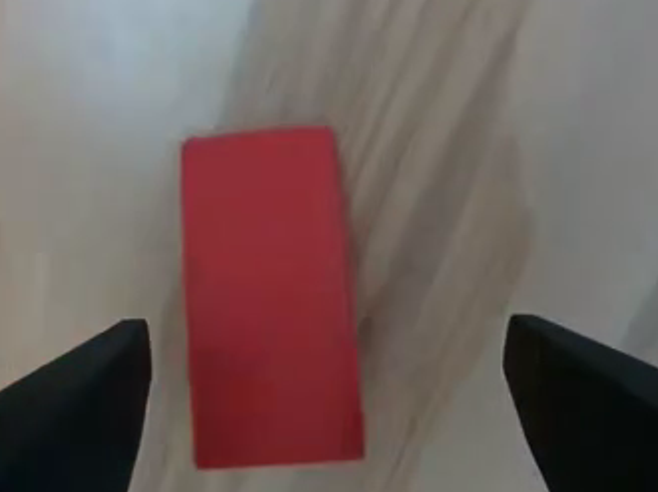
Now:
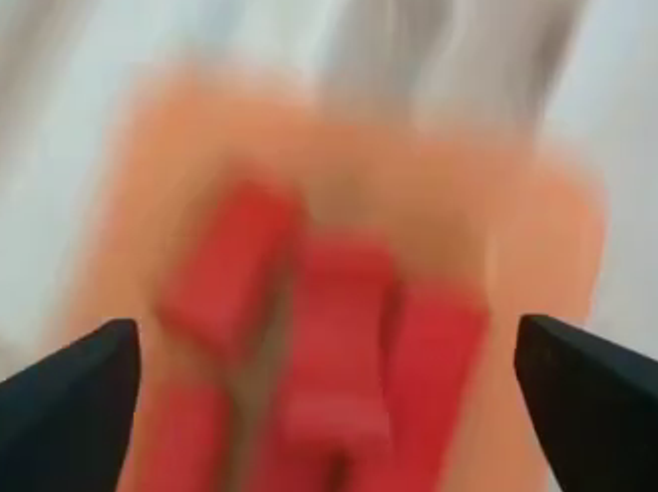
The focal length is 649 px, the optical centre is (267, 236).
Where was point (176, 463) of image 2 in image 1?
out of view
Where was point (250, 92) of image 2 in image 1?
out of view
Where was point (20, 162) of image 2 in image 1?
out of view
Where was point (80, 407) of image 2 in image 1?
on the gripper
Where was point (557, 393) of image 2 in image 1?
on the gripper
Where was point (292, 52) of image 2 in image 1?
out of view
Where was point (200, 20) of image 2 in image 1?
out of view
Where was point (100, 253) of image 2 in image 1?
out of view
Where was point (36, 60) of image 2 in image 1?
out of view
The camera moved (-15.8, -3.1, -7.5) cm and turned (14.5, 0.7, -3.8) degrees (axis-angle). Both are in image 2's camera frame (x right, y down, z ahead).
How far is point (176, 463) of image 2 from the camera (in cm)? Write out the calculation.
In image 1: out of view, so can't triangulate
Estimated depth ≈ 19.5 cm
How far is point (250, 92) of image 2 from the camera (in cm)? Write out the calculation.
In image 1: out of view, so can't triangulate
Estimated depth ≈ 22.2 cm
